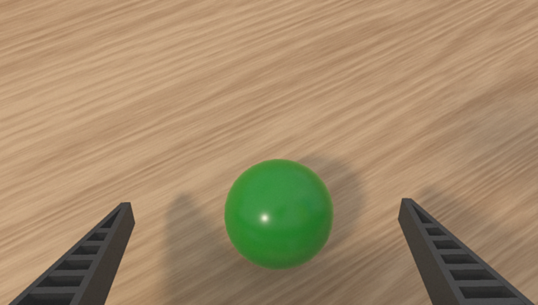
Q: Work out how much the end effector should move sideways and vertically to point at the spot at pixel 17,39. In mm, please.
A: 119 left; 45 up
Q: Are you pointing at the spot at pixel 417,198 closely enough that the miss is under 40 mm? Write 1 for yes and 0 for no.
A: 0
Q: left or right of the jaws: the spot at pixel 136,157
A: left
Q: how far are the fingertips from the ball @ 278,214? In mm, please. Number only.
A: 16
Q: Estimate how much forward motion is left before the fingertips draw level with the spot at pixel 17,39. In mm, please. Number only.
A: 75
